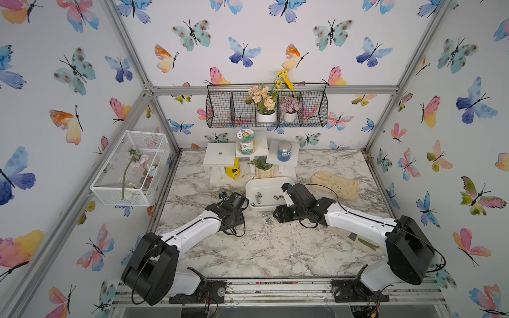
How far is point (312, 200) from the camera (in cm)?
67.6
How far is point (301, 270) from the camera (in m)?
0.81
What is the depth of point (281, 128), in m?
1.17
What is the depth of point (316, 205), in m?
0.63
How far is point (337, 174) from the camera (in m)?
1.12
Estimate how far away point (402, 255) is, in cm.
42.8
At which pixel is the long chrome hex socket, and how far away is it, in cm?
(258, 196), 100.9 cm
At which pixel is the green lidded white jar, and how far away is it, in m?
(245, 137), 0.841 m
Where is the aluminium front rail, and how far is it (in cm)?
(407, 290), 76.9 cm
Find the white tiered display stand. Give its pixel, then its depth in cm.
(218, 156), 99.1 cm
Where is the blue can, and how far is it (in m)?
(284, 149), 0.906 m
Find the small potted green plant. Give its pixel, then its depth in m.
(263, 170), 1.003 m
